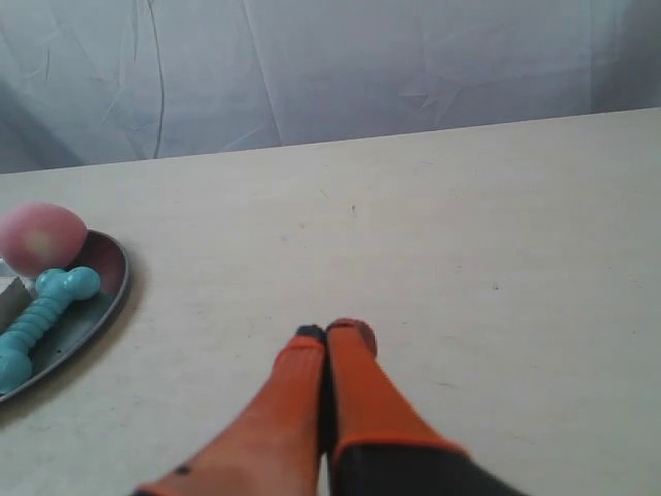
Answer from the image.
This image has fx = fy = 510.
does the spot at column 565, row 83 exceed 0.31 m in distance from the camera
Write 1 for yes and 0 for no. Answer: 1
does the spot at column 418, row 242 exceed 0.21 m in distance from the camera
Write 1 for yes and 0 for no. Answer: 1
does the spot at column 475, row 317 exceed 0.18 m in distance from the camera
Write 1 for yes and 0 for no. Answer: 1
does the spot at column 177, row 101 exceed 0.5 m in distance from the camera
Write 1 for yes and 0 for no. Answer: 1
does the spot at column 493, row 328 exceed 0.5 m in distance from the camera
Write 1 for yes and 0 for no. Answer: 0
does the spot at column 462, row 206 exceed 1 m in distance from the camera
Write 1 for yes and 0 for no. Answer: 0
